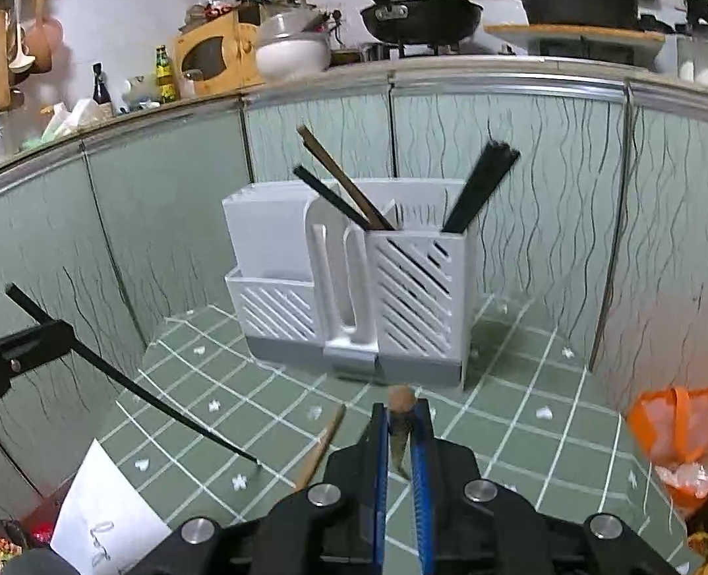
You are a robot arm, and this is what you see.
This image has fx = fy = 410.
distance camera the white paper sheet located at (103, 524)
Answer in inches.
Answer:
10.3 in.
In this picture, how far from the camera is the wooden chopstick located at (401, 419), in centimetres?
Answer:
11.2 cm.
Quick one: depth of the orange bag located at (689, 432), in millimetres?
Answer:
469 mm.
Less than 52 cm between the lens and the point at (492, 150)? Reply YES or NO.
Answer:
YES.
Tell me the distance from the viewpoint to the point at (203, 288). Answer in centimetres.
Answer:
102.6 cm.
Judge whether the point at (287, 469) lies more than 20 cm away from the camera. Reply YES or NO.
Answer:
YES.
